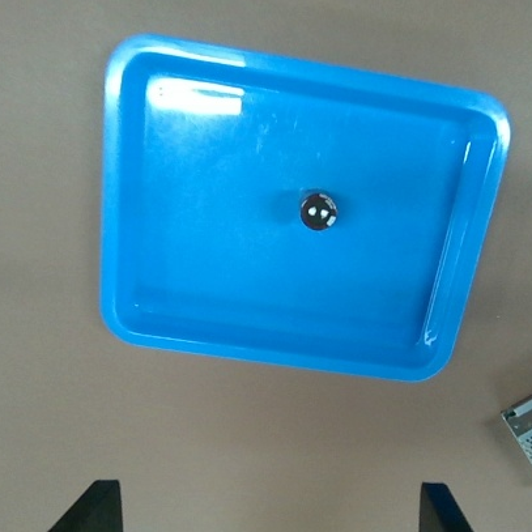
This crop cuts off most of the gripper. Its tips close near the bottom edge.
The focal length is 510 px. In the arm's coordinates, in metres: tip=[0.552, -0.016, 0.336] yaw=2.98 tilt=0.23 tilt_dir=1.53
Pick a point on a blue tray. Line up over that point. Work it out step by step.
Blue tray: pixel (224, 136)
Going straight down, the gripper lands at: (280, 272)
Offset right in the picture ≈ -0.045 m
Offset up in the picture ≈ 0.123 m
Picture right, in the arm's axes = (cos(yaw), sin(yaw)) = (cos(2.98), sin(2.98)) = (-0.987, 0.161)
Picture up, in the arm's axes = (-sin(yaw), cos(yaw)) = (-0.161, -0.987)
Move = offset right × picture right + offset up × picture up = -0.045 × (-0.987, 0.161) + 0.123 × (-0.161, -0.987) = (0.025, -0.129) m
Goal = tip + move = (0.552, -0.016) + (0.025, -0.129) = (0.577, -0.145) m
Distance to move = √(0.025² + (-0.129)²) = 0.131 m
Lined up before the move (within 0.02 m)? 0.131 ≥ 0.02, so no
